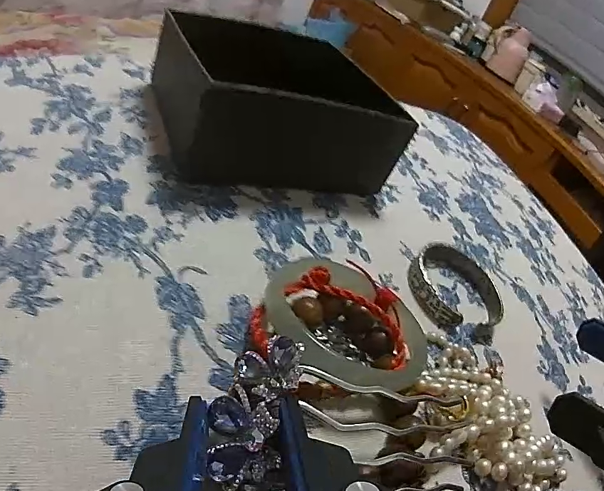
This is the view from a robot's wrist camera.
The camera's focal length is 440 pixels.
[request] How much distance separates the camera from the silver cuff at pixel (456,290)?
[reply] Close to 24.1 cm.
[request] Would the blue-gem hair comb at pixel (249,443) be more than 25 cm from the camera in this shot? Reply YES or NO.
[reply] NO
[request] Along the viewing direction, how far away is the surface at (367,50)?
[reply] That's 182.2 cm.
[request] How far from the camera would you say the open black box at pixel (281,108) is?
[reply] Estimated at 20.0 cm.
